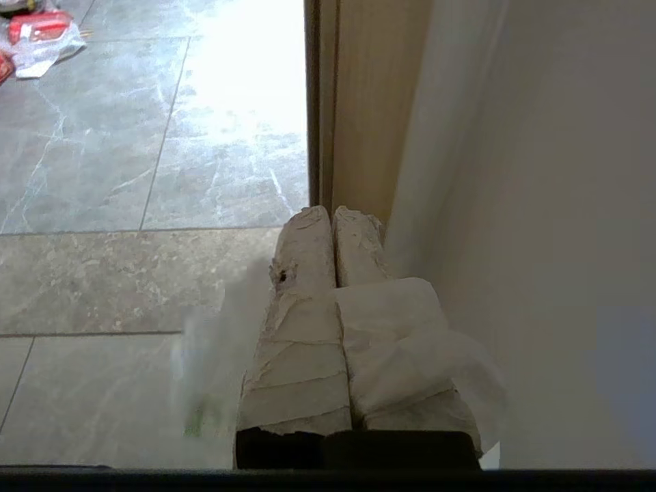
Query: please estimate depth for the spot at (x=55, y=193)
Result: The spot at (x=55, y=193) sits about 99.4 centimeters away.
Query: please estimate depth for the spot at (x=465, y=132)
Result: The spot at (x=465, y=132) sits about 46.5 centimeters away.
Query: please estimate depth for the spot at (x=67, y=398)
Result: The spot at (x=67, y=398) sits about 71.4 centimeters away.
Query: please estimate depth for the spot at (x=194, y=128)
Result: The spot at (x=194, y=128) sits about 114.0 centimeters away.
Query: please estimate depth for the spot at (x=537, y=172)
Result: The spot at (x=537, y=172) sits about 34.1 centimeters away.
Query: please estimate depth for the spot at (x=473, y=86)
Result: The spot at (x=473, y=86) sits about 43.0 centimeters away.
